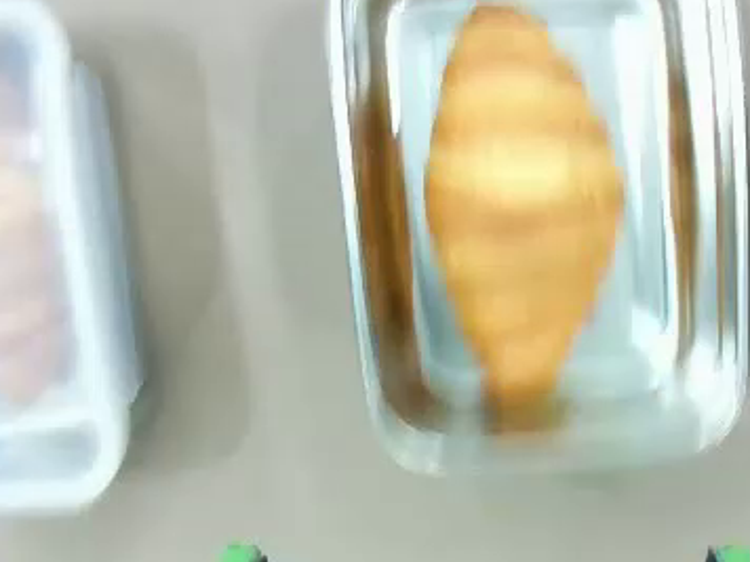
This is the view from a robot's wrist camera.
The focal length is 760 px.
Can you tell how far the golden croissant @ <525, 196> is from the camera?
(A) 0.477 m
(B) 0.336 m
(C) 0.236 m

C

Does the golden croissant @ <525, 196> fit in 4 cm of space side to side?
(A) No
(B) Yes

A

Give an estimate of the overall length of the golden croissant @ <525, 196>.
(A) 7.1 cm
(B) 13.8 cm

B

